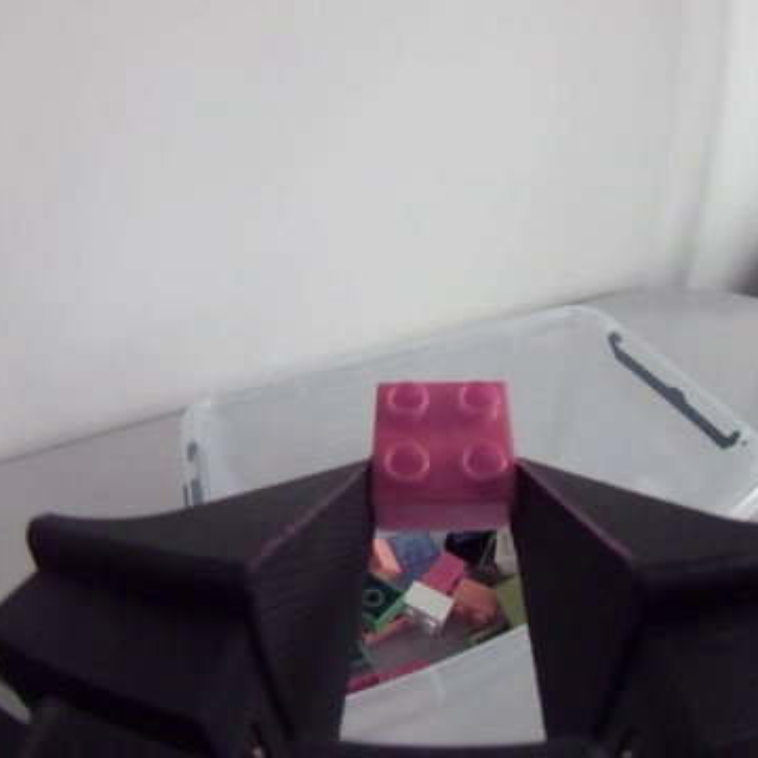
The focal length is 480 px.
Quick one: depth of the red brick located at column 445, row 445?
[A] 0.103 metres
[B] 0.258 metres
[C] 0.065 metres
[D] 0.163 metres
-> A
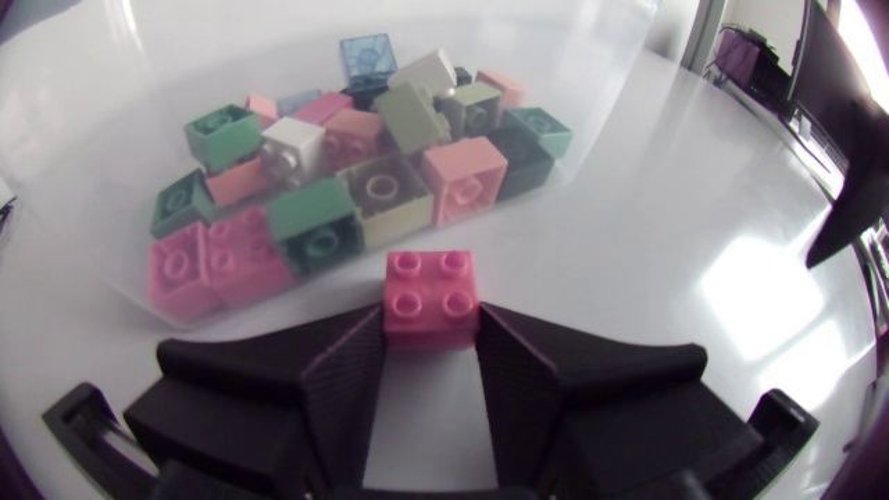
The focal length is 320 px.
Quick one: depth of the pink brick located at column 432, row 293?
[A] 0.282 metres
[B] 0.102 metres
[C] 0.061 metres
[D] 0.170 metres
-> B
